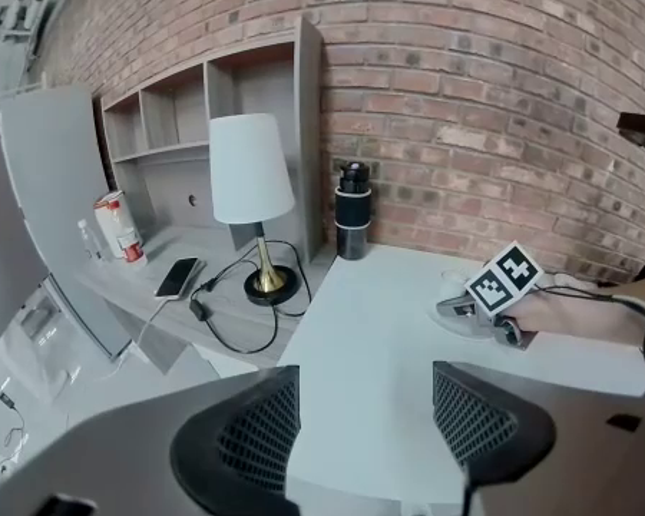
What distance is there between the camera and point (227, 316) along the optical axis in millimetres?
471

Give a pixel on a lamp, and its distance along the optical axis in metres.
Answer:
(250, 172), 0.345 metres

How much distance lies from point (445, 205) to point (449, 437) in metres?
0.59

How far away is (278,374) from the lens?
0.272 feet

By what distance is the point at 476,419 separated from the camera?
0.169ft

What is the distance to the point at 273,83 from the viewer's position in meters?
0.50

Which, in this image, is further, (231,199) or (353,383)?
(231,199)

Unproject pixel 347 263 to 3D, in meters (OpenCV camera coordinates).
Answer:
(0.067, 0.014, 0.586)

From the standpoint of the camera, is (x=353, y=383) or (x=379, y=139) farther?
(x=379, y=139)

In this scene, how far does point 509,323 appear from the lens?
0.25m

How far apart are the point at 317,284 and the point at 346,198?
0.22m

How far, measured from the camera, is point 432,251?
61.1 centimetres

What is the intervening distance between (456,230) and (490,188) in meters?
0.15

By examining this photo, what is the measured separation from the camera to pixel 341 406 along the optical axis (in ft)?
0.93

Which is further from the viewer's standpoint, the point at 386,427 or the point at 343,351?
the point at 343,351

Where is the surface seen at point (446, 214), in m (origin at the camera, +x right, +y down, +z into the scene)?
(0.344, -0.127, 0.538)

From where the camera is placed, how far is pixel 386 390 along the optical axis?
11.54 inches

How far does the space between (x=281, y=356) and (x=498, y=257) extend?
0.39 metres
